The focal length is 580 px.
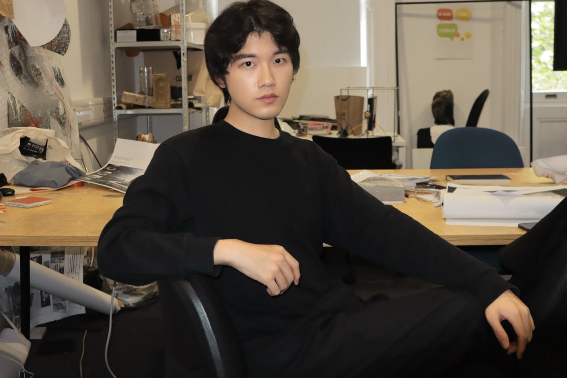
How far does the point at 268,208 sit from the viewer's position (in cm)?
115

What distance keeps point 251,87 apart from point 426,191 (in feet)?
3.12

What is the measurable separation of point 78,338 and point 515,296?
1940 mm

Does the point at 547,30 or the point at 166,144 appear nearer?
the point at 166,144

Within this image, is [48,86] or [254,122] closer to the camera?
[254,122]

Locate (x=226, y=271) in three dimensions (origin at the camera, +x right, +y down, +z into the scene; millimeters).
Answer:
(-109, 158, 1119)

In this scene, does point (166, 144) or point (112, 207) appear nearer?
point (166, 144)

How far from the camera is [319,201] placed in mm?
1241

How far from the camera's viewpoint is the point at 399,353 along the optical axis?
3.39ft

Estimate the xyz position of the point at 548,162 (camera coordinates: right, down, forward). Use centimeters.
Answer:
(93, -9, 203)

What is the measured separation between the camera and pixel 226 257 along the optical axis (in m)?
0.93

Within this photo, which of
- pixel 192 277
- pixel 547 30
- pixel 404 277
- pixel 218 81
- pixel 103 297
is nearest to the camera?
pixel 192 277

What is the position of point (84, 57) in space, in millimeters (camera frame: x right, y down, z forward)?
(-1177, -778, 3396)

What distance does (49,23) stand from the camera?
256cm

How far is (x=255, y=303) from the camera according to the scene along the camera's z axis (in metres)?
1.11

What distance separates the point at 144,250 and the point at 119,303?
1918 mm

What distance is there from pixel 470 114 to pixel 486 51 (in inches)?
23.7

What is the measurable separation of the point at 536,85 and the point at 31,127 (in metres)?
4.60

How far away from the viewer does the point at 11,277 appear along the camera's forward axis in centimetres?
231

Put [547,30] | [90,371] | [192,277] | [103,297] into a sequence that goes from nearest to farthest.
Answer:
[192,277] < [90,371] < [103,297] < [547,30]

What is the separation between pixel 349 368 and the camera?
103cm

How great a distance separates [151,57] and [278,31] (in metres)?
3.43

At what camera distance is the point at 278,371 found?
3.47ft
